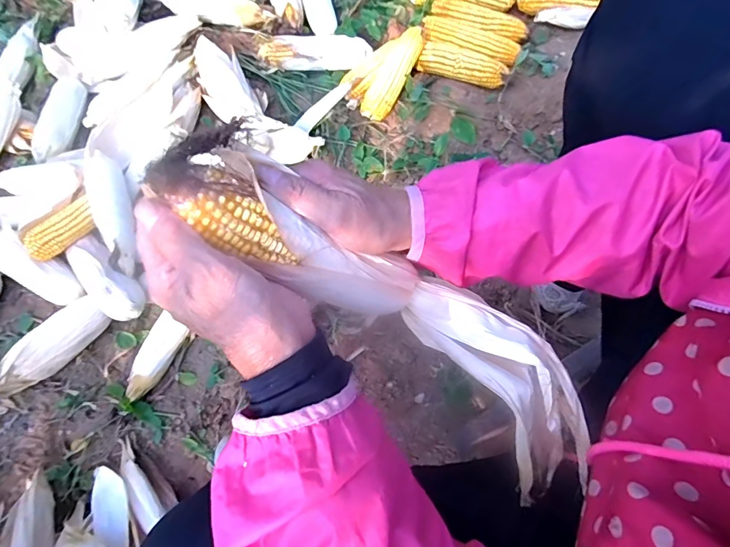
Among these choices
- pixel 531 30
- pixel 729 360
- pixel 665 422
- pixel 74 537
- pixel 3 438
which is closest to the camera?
pixel 729 360

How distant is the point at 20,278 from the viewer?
2.370ft

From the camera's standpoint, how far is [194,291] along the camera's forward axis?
236 millimetres

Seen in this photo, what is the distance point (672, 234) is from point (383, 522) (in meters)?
0.254

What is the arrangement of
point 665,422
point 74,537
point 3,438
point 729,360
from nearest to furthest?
1. point 729,360
2. point 665,422
3. point 74,537
4. point 3,438

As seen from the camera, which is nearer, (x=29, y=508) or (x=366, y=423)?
(x=366, y=423)

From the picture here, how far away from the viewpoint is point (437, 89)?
2.597ft

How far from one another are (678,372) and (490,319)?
12.3cm

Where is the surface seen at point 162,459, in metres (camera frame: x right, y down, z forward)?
(-0.311, 0.285, 0.669)

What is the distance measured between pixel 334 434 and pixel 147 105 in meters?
0.700

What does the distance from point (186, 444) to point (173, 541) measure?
0.401 m

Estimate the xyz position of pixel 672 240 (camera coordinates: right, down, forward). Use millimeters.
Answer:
(202, -21, 287)

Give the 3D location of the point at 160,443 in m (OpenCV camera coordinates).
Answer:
(-0.315, 0.262, 0.675)

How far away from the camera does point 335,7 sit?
83.9 cm

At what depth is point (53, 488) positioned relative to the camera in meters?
0.665

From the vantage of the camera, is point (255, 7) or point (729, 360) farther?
point (255, 7)

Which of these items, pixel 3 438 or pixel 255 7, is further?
pixel 255 7

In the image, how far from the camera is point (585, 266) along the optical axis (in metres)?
0.317

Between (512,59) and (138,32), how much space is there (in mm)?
687

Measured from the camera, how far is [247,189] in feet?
0.878

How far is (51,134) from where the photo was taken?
79.7 centimetres

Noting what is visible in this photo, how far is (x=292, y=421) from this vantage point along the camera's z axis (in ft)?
0.771

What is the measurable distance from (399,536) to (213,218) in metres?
0.203
